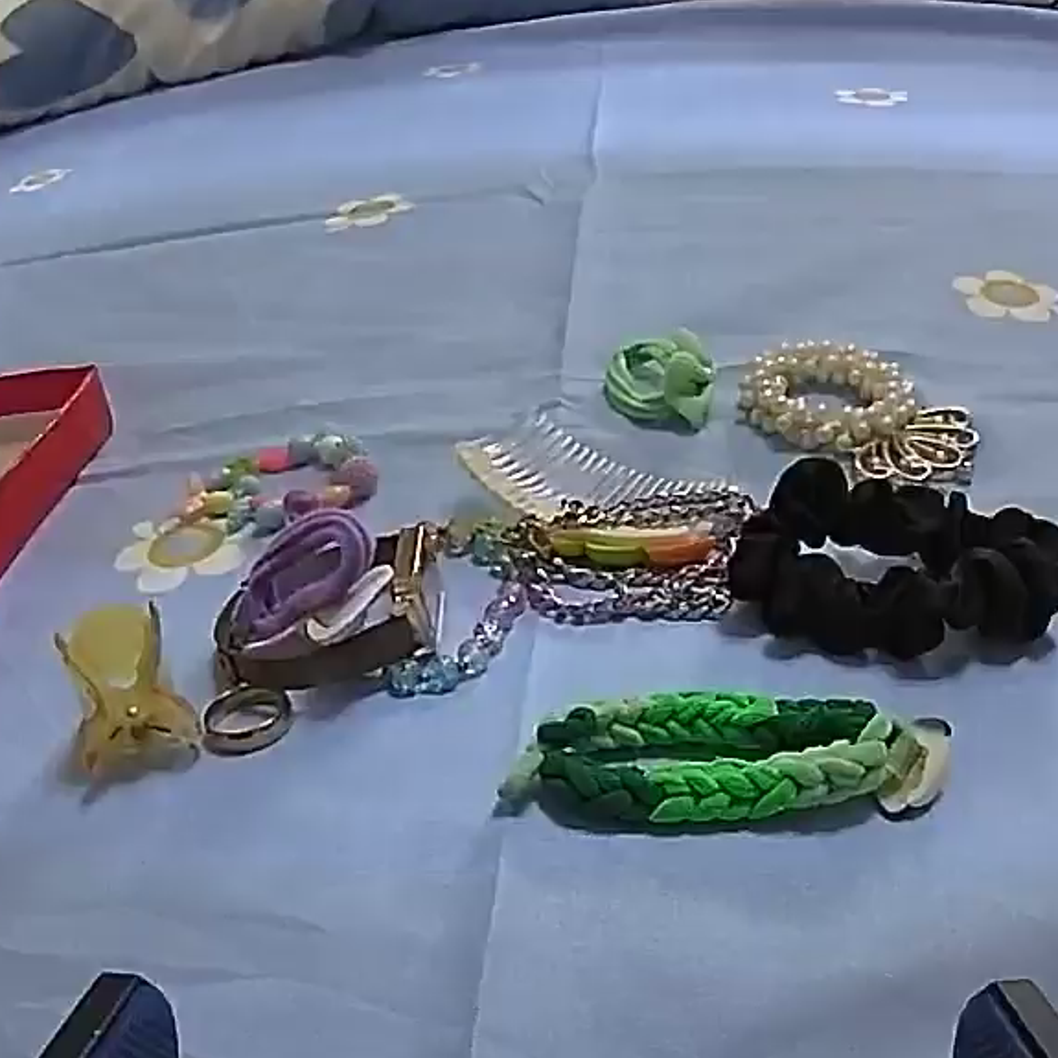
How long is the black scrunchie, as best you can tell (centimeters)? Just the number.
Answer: 8.3
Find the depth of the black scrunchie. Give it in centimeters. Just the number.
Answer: 25.9
